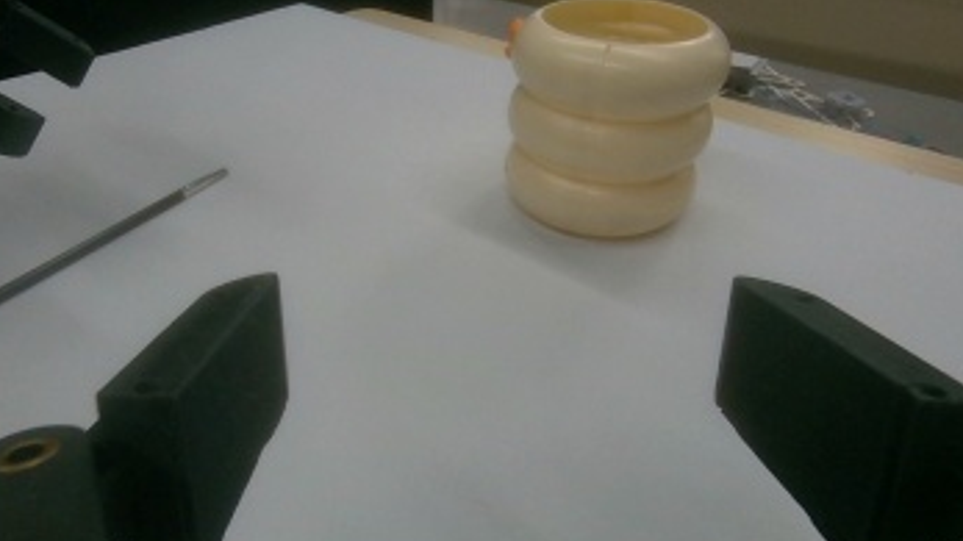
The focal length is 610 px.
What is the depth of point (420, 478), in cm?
20.8
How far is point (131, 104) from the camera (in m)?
0.452
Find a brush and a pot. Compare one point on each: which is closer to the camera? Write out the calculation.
Brush: pixel (101, 239), depth ~ 31.4 cm
Pot: pixel (614, 112), depth ~ 26.9 cm
Compare the depths: 26.9 < 31.4
Closer to the camera: pot
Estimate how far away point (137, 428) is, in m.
0.062
